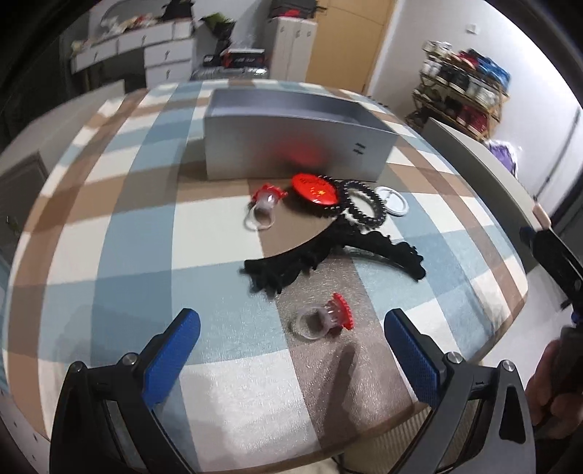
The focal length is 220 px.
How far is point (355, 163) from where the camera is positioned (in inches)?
8.17

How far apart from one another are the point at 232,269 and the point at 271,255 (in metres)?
0.028

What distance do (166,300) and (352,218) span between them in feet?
0.516

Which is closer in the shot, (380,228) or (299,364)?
(299,364)

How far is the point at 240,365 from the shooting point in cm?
10.7

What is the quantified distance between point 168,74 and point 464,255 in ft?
5.836

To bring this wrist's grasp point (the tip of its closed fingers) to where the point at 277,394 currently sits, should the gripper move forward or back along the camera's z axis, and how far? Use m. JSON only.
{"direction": "back", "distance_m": 0.030}

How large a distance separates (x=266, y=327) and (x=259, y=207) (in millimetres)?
91

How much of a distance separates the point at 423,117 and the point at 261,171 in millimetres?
1765

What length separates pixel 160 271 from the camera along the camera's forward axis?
0.425 ft

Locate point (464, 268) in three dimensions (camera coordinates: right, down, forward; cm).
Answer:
(18.1, 2.0, 18.4)

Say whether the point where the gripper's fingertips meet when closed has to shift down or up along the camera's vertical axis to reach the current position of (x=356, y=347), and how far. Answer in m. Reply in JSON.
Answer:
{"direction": "down", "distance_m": 0.025}

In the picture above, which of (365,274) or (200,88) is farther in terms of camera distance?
(200,88)

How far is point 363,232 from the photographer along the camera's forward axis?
18.2 centimetres

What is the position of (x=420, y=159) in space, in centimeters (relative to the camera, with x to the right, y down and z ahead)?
(22.1, -15.5, 31.9)

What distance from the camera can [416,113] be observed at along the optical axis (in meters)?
1.331

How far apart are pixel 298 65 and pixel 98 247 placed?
1713mm

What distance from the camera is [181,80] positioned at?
1.081m

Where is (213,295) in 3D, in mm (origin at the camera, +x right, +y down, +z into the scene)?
(-48, 28, 128)

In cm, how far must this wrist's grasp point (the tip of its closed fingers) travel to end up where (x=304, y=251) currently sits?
3.8

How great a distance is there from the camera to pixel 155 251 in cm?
13.7

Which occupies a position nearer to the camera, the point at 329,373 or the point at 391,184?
the point at 329,373

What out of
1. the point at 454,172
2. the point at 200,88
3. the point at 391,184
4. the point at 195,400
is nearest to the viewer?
the point at 195,400

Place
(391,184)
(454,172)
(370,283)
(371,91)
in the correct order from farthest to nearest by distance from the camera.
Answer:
(371,91), (454,172), (391,184), (370,283)

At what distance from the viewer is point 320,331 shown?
12.7cm

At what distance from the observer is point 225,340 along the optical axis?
11.4 centimetres

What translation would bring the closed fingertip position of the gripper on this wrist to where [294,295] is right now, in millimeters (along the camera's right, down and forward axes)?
(2, -6, 8)
